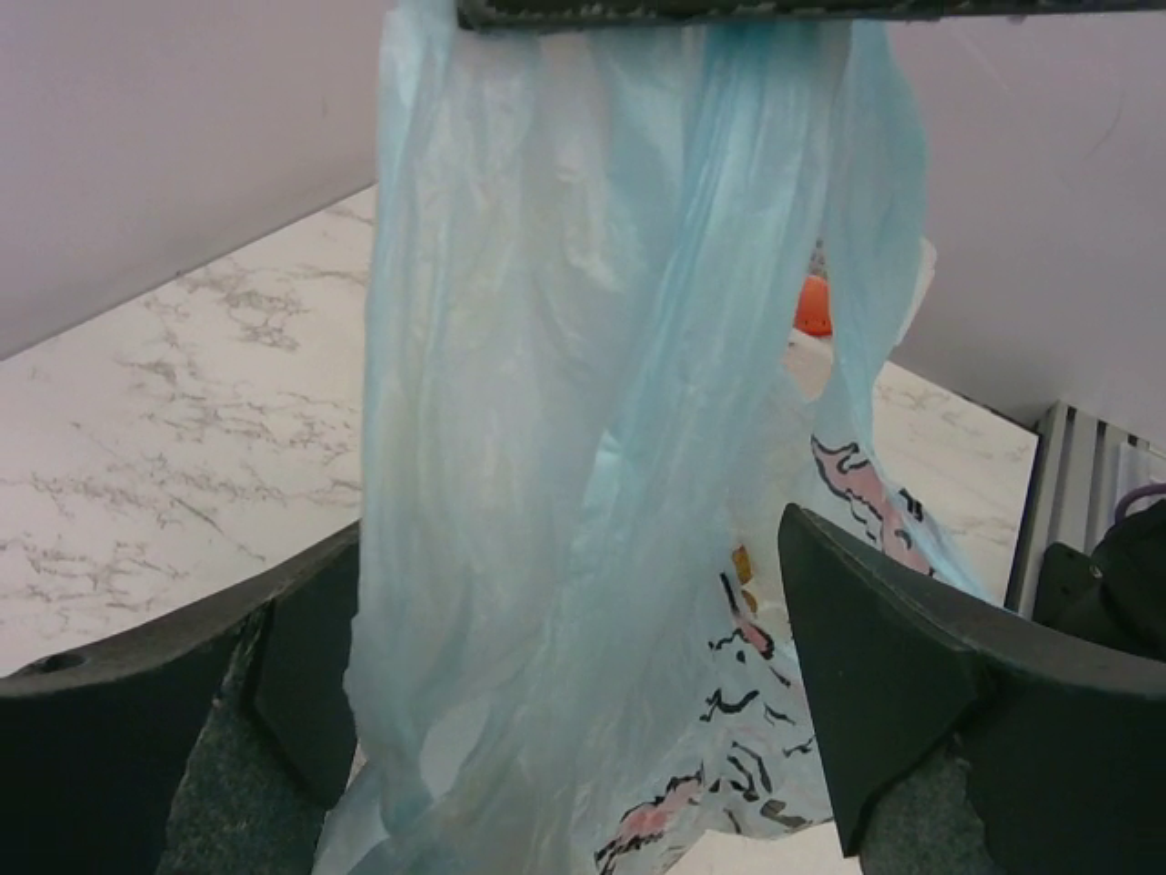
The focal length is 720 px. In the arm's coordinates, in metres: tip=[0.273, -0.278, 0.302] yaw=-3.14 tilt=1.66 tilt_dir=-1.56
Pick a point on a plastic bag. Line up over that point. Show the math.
Plastic bag: pixel (593, 438)
Where the gripper would land: (585, 529)
Gap right in the picture ≈ -0.006 m
Gap up in the picture ≈ -0.022 m (measured in the arm's xy plane; from this camera angle, the point appears above the landing spot)
Picture right, in the arm's axes = (cos(yaw), sin(yaw)) = (cos(-3.14), sin(-3.14)) = (-1.000, -0.002)
Picture up, in the arm's axes = (-sin(yaw), cos(yaw)) = (0.002, -1.000)
Move = gap right · picture right + gap up · picture up = -0.006 · (-1.000, -0.002) + (-0.022) · (0.002, -1.000) = (0.006, 0.022) m
Target = tip + move = (0.273, -0.278) + (0.006, 0.022) = (0.279, -0.256) m
Length of the move = √(0.006² + 0.022²) = 0.023 m
Already lined up (within 0.02 m)? 0.023 ≥ 0.02, so no
